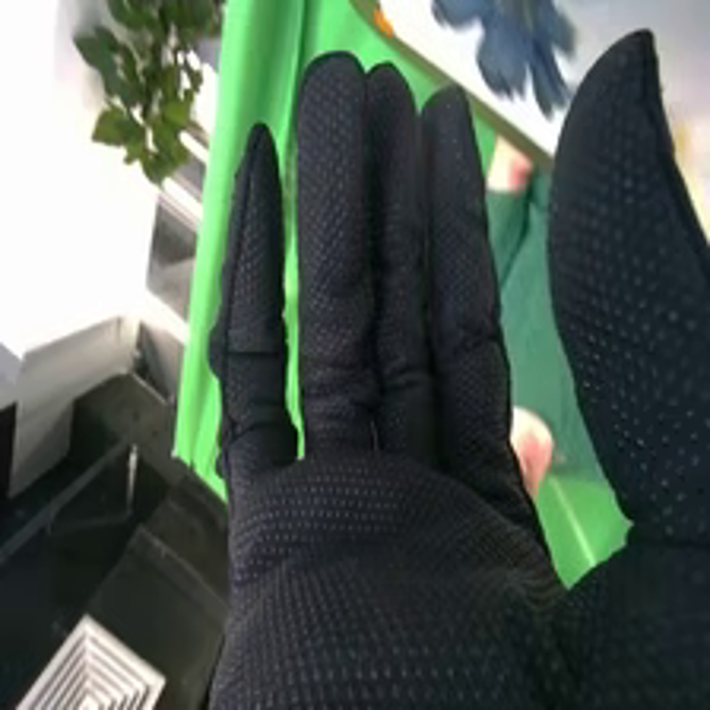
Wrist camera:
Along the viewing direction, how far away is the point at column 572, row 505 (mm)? about 1186 mm
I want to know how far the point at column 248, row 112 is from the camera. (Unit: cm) about 120.3 cm
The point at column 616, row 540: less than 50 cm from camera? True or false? false
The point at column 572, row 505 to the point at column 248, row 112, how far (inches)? about 51.7 in
